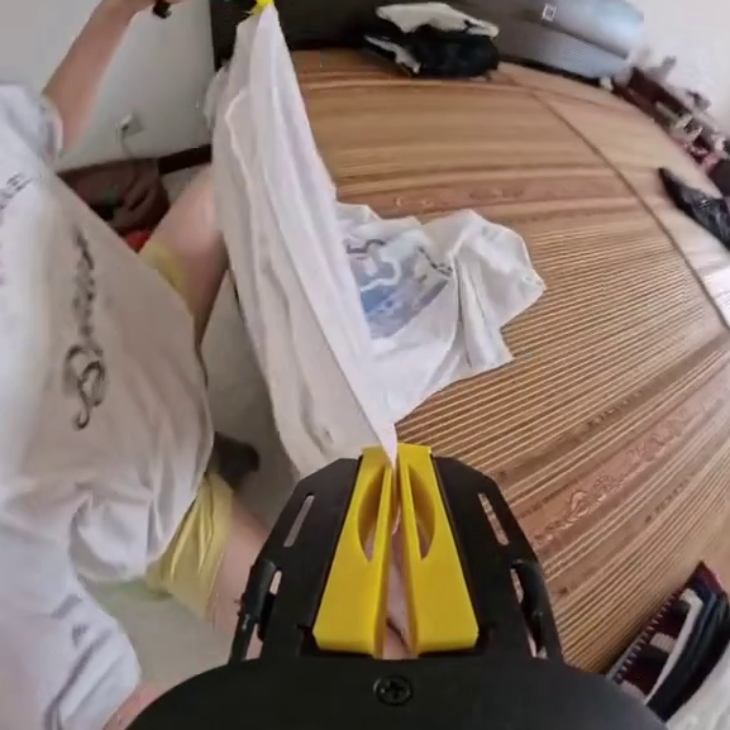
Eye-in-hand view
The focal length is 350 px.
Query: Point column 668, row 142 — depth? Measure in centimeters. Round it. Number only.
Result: 137
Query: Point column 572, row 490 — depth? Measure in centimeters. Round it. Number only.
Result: 41
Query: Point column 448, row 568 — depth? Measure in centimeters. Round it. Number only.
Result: 7
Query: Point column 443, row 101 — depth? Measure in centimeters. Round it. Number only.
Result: 90
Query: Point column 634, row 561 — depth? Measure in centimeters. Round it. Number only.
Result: 34
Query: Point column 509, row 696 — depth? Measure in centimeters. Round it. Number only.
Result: 3
